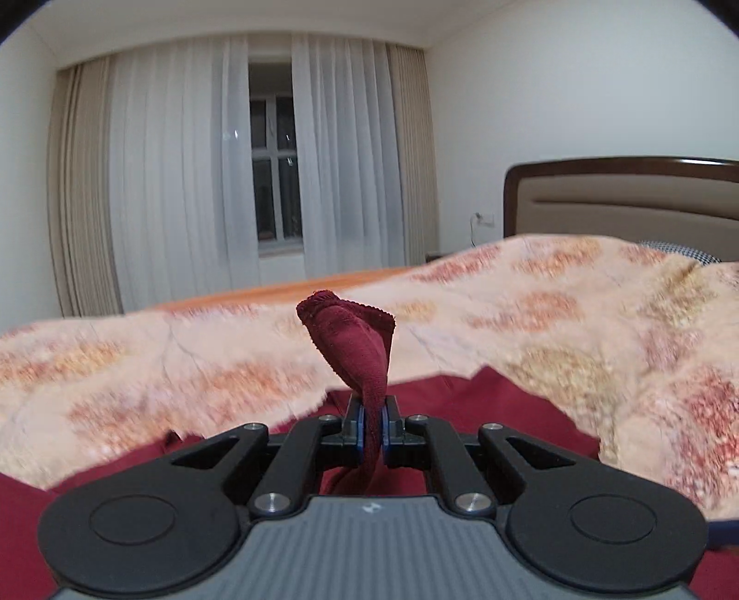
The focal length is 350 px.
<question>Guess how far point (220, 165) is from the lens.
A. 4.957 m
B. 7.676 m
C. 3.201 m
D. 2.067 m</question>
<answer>D</answer>
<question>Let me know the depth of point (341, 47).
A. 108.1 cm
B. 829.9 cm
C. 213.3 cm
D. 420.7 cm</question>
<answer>C</answer>
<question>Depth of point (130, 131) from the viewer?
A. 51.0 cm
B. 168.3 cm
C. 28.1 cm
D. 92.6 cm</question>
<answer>B</answer>
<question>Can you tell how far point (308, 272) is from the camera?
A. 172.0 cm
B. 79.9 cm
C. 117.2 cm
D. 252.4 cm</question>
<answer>D</answer>
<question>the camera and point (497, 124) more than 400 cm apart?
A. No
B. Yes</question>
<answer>A</answer>
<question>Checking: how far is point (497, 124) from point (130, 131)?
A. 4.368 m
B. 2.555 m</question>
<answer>B</answer>
